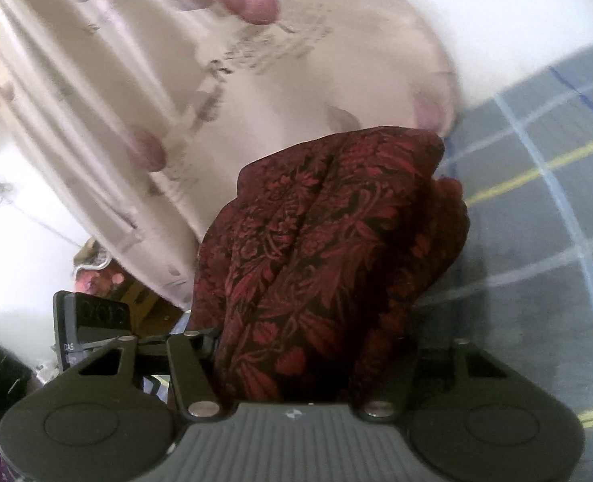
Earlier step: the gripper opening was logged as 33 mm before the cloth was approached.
Q1. distance from camera to the sheet at <537, 223> in mm?
A1. 170 mm

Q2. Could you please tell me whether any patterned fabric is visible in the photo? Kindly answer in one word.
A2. Yes

Q3. Find out if the spot at <492, 318> is farther than 70 mm from the camera
A3. Yes

Q4. Compute the norm of the vector from the spot at <492, 318> to the spot at <169, 56>. [mm]
A4. 685 mm

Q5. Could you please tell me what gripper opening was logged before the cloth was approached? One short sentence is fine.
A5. The logged gripper opening was 33 mm.

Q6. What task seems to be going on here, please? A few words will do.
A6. Handling a piece of patterned cloth

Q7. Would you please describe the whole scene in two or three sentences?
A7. A bunched dark red and black fabric with a floral pattern is held up at the gripper in the centre of the view. Behind it are a grey-blue surface with yellow and pale lines and a cream curtain-like cloth with pinkish spots. The view is tilted, with pale walls and some clutter at the left.

